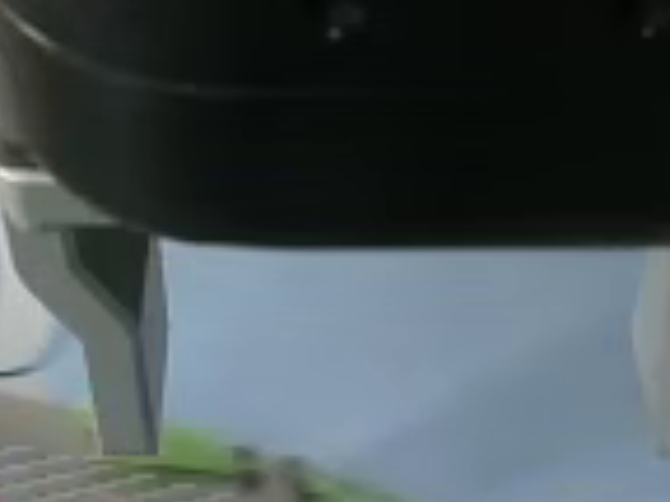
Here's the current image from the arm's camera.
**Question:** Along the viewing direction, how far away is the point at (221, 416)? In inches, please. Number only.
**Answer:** 30.5

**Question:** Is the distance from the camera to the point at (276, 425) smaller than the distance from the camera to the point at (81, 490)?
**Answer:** no

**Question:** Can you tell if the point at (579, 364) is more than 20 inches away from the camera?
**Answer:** yes

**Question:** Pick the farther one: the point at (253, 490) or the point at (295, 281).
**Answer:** point at (295, 281)

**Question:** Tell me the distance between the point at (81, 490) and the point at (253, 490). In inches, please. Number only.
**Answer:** 3.9

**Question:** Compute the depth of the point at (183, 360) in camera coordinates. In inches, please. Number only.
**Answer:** 31.5

